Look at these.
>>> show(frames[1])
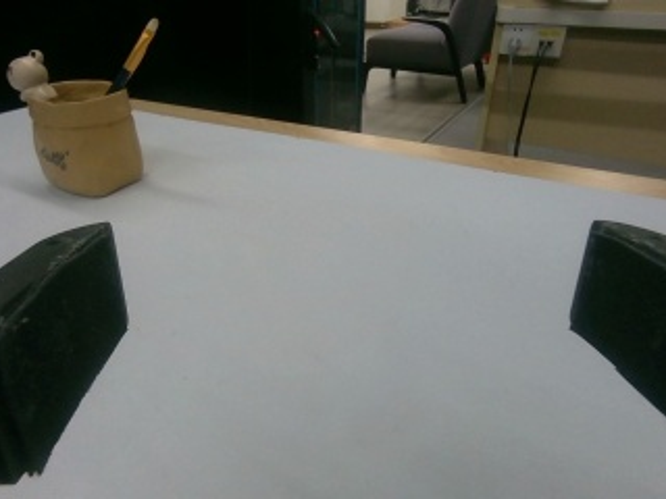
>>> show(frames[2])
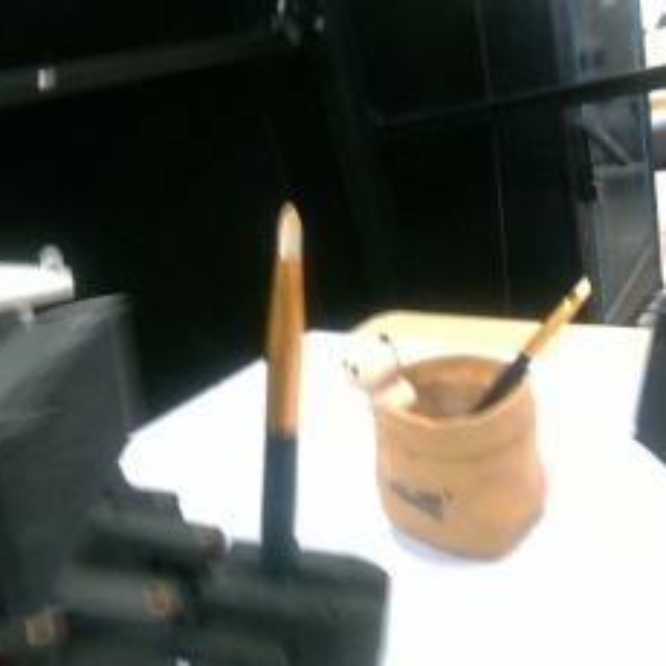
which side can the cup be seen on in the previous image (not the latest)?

left

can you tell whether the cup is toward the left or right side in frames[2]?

right

